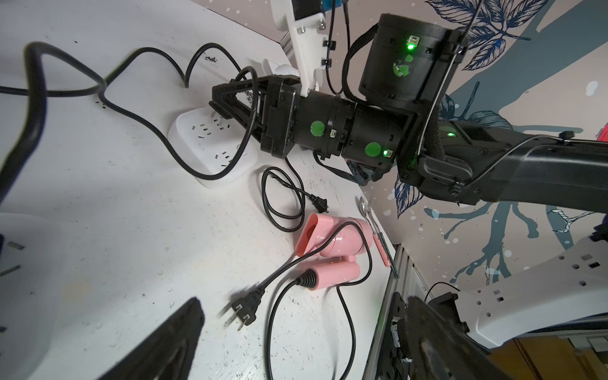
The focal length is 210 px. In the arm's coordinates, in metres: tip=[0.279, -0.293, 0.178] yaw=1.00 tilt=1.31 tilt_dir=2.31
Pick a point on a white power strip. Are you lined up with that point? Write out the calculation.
White power strip: at (205, 137)
Spot straight below the gripper: (167, 347)
Gap right in the image ~ -0.046 m (measured parallel to the ground, though from here the point appears right of the landing spot)
Gap up in the image ~ 0.196 m
Image right, in the arm's axes = (cos(yaw), sin(yaw)) = (cos(1.00), sin(1.00)) = (0.540, 0.841)
Image up, in the arm's axes = (-sin(yaw), cos(yaw)) = (-0.841, 0.540)
Move = gap right * image right + gap up * image up = -0.046 * (0.540, 0.841) + 0.196 * (-0.841, 0.540) = (-0.190, 0.067) m
New position = tip + move = (0.279, -0.293) + (-0.190, 0.067) = (0.089, -0.226) m
Distance to move = sqrt((-0.190)**2 + 0.067**2) = 0.201 m
Lined up (within 0.02 m)? 0.201 >= 0.02, so no
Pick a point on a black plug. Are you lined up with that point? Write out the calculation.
Black plug: at (245, 305)
Spot straight below the gripper: (167, 347)
Gap right in the image ~ 0.060 m
Gap up in the image ~ 0.038 m
Image right, in the arm's axes = (cos(yaw), sin(yaw)) = (cos(1.00), sin(1.00)) = (0.540, 0.841)
Image up, in the arm's axes = (-sin(yaw), cos(yaw)) = (-0.841, 0.540)
Move = gap right * image right + gap up * image up = 0.060 * (0.540, 0.841) + 0.038 * (-0.841, 0.540) = (0.000, 0.071) m
New position = tip + move = (0.279, -0.293) + (0.000, 0.071) = (0.279, -0.222) m
Distance to move = sqrt(0.000**2 + 0.071**2) = 0.071 m
Lined up (within 0.02 m)? 0.071 >= 0.02, so no
